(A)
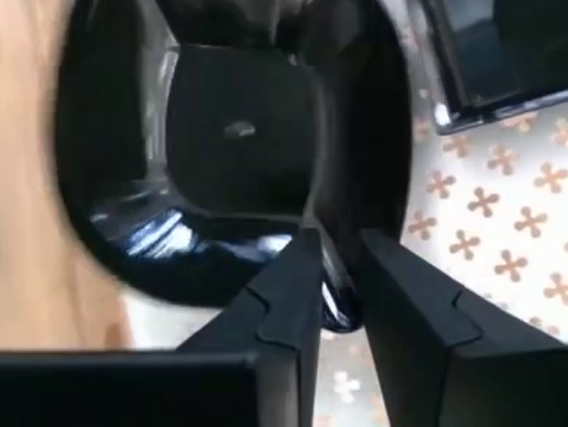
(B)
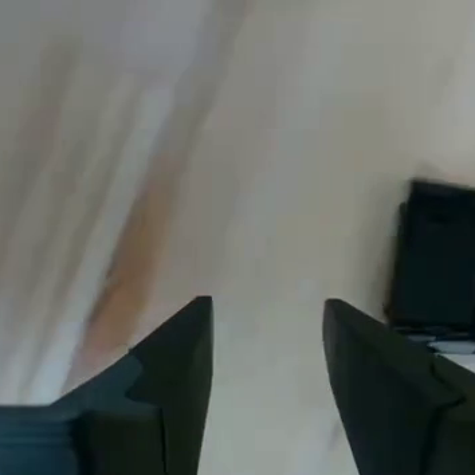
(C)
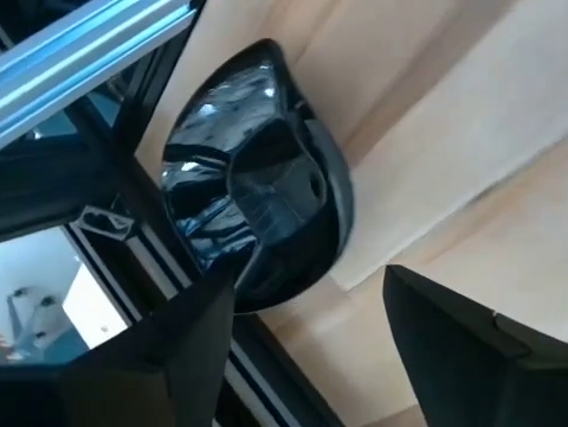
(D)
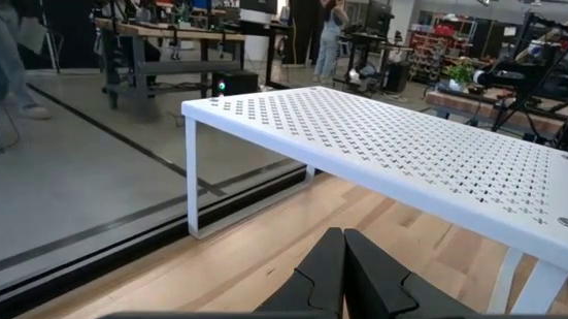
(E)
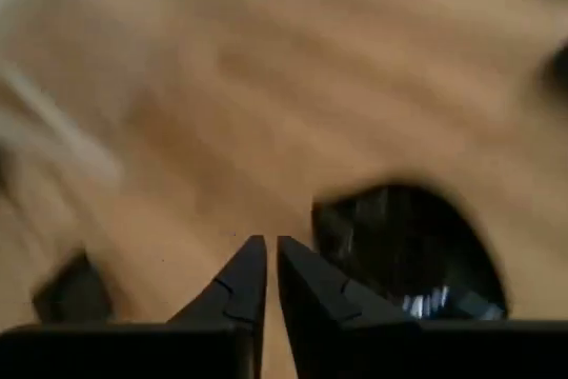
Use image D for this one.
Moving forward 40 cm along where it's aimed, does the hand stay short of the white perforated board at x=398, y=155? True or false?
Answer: false
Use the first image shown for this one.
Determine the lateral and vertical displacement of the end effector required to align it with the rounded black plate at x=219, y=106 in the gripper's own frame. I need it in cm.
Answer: left 3.6 cm / up 2.0 cm
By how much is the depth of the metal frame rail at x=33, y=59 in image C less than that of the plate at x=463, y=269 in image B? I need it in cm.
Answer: 2.3 cm
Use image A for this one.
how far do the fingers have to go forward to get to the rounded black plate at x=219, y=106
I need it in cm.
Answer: 5.0 cm
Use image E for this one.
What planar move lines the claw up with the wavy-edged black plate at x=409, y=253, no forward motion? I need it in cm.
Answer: right 8.8 cm / down 4.9 cm
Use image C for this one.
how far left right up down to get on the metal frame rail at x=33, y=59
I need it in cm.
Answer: left 10.5 cm / up 6.0 cm
